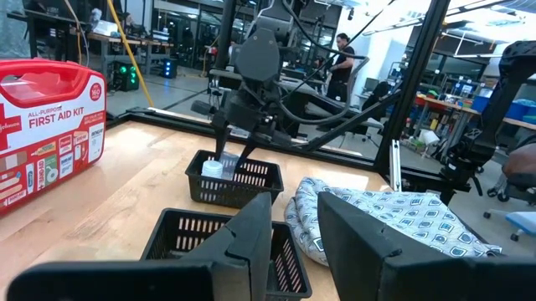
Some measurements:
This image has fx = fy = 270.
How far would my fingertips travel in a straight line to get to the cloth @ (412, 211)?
448 mm
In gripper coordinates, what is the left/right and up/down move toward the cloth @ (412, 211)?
right: 240 mm and down: 205 mm
